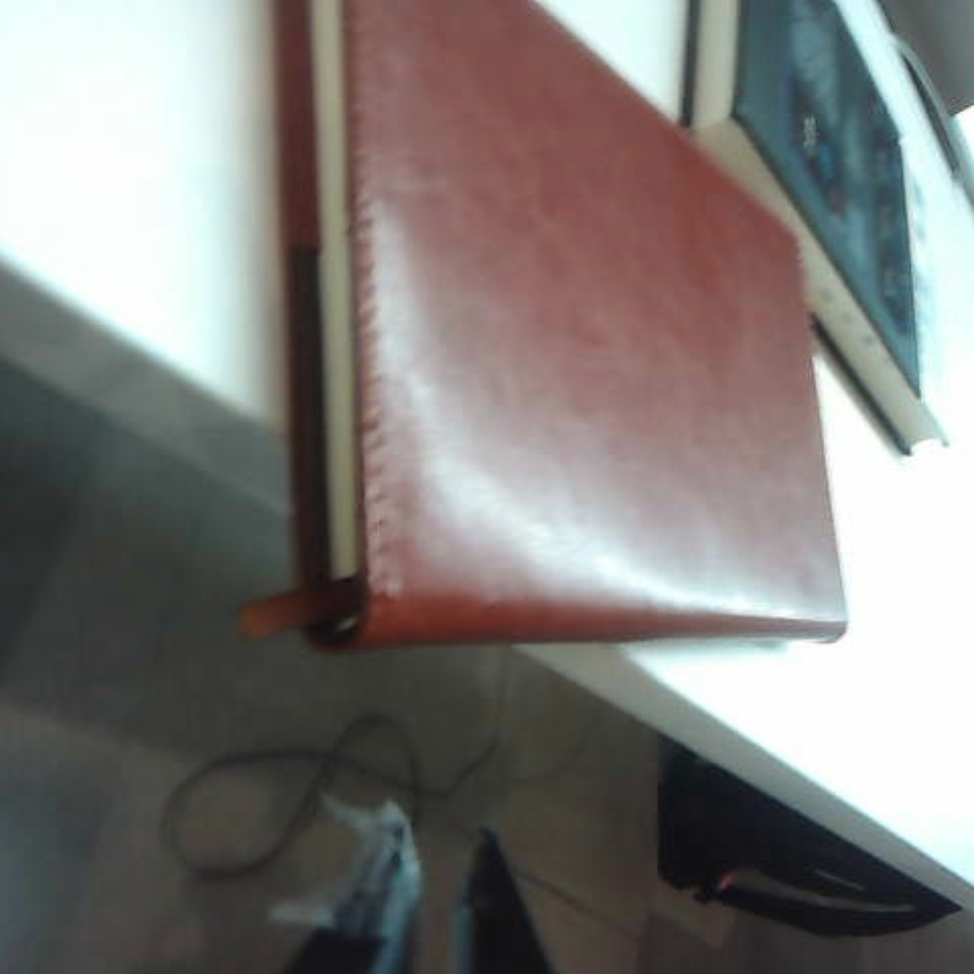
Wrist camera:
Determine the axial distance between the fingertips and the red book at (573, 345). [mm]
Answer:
~126 mm.
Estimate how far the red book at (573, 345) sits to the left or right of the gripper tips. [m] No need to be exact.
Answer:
Right by 0.02 m.
